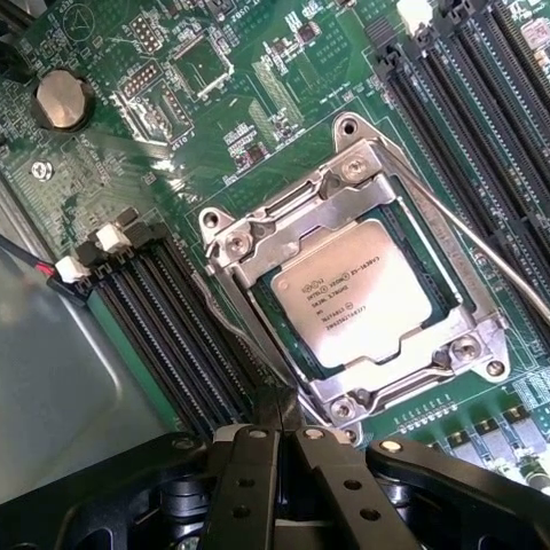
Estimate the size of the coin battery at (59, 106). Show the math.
Real span ≈ 2.2 cm
Opposite edges: (53, 130), (69, 72)
Span in the image = √((69 - 53)² + (130 - 72)²) = 60 px
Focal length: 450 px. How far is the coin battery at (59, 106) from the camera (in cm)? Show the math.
Distance from the camera = focal length · real span / span in the image = 450 · 2.2 / 60 = 16.5 cm
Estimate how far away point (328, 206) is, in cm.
14.6
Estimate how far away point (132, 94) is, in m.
0.16
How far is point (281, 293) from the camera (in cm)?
15.5
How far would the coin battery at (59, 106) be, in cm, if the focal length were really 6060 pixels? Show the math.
Distance from the camera = focal length · real span / span in the image = 6060 · 2.2 / 60 = 222.2 cm
